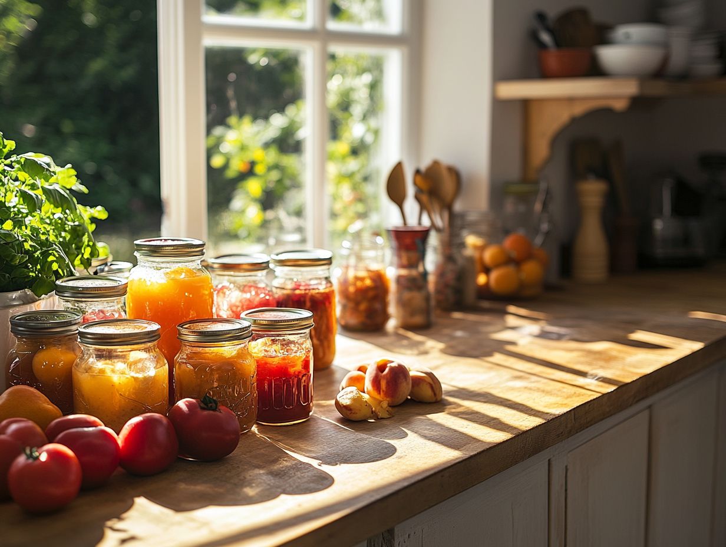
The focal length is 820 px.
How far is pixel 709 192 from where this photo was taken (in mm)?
2699

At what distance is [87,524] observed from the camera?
88 cm

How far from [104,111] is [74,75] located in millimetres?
102

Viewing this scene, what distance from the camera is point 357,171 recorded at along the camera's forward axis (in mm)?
2348

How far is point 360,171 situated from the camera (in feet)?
7.74

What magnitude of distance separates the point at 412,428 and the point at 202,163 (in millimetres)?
1009

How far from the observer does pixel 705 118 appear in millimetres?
2779

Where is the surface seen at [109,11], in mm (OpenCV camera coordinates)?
(-567, -586, 1844)

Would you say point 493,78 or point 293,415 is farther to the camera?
point 493,78

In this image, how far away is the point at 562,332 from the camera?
1.80 m

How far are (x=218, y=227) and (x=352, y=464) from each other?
1.11 meters

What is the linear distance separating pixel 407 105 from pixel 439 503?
156cm

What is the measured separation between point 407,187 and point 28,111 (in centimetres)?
100

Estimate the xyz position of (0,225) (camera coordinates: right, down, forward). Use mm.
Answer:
(-530, -70, 1204)

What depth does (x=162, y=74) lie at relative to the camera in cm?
191

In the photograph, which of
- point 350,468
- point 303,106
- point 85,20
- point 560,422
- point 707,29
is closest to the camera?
point 350,468

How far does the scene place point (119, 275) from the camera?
1409 millimetres

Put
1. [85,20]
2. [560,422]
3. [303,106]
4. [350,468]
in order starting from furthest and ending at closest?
[303,106]
[85,20]
[560,422]
[350,468]

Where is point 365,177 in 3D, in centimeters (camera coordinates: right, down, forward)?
(1, -28, 238)

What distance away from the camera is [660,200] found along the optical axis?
2629 mm

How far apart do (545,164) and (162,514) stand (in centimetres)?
173

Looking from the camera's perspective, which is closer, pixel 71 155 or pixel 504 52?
pixel 71 155
